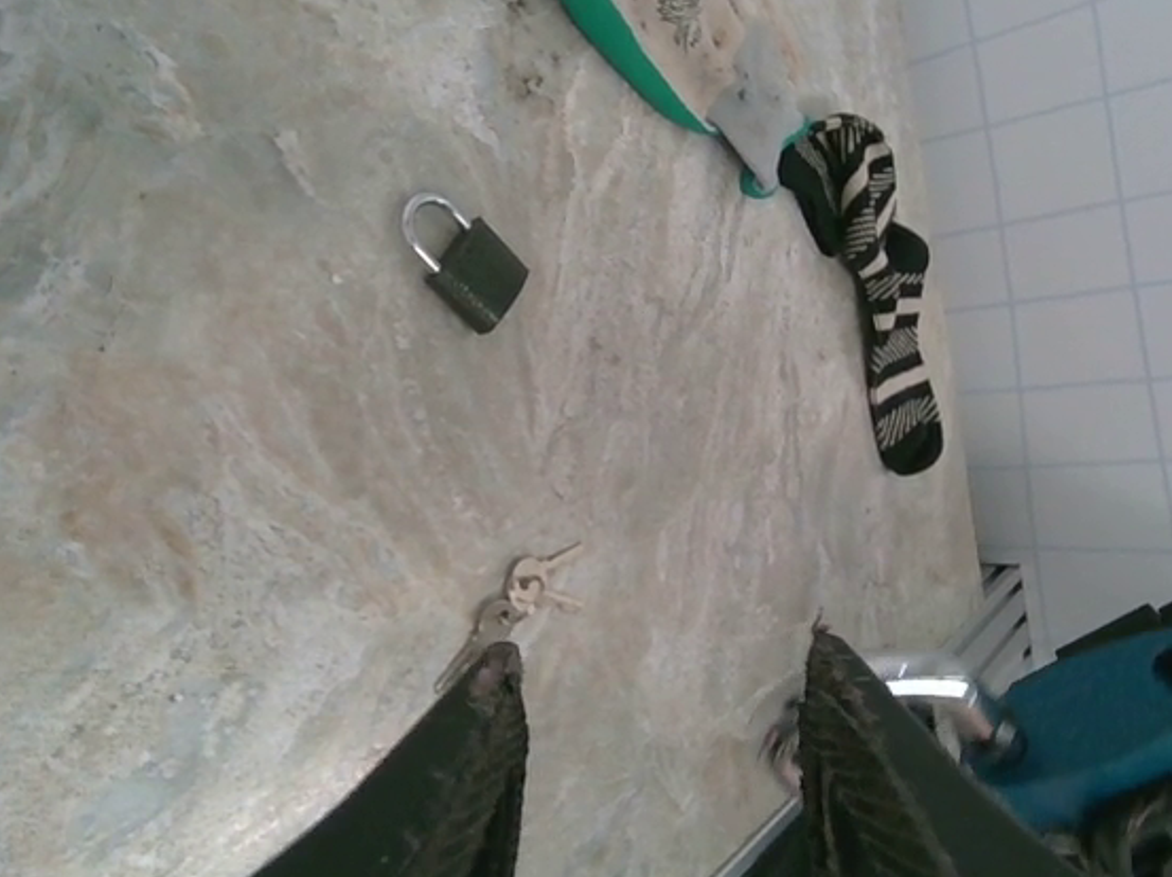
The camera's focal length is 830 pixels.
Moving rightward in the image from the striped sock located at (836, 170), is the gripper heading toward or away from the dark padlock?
away from

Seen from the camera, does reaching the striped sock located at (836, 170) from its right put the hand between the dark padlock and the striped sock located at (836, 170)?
no

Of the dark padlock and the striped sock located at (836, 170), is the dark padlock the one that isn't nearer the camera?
no

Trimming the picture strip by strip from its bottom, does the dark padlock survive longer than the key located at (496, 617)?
yes

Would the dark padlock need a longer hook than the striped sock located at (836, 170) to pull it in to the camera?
no

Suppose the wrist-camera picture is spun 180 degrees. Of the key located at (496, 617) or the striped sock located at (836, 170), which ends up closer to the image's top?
the key

